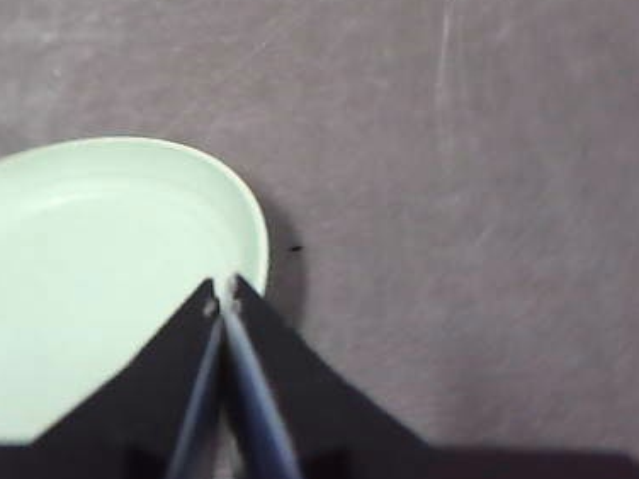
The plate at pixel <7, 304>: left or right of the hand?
Left, as far as I can tell.
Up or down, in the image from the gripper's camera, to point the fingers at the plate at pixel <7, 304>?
Head down to aim at the plate at pixel <7, 304>.
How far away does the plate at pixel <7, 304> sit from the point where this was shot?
32.3 centimetres, roughly.
